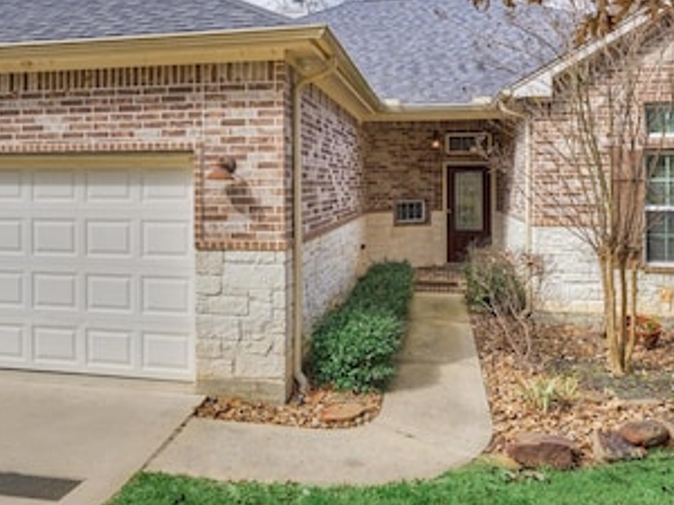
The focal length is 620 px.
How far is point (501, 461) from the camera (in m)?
4.631
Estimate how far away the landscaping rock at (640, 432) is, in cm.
481.6
